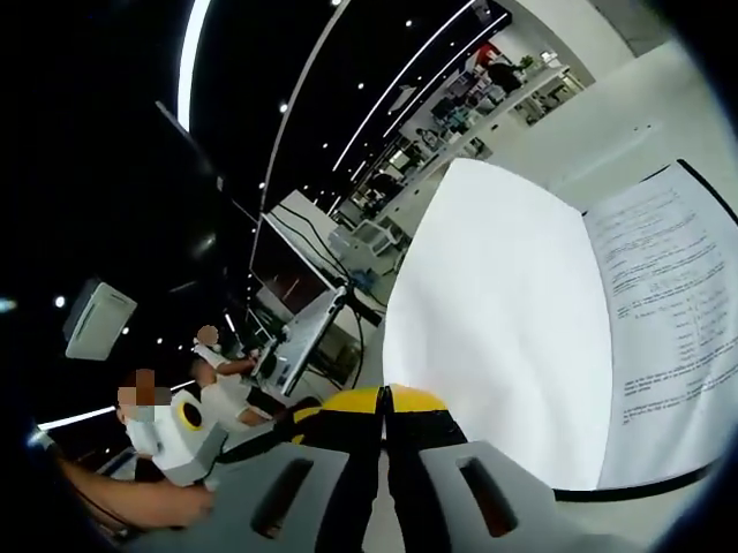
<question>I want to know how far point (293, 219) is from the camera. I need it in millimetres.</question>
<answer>4319mm</answer>
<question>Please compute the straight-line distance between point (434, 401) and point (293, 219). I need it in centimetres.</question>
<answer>470.1cm</answer>
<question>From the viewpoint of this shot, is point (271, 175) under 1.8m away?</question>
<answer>no</answer>
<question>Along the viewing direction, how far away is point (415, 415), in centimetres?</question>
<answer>8.0cm</answer>
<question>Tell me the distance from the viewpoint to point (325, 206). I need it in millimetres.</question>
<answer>5464mm</answer>
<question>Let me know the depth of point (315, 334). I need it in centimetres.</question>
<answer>46.8cm</answer>
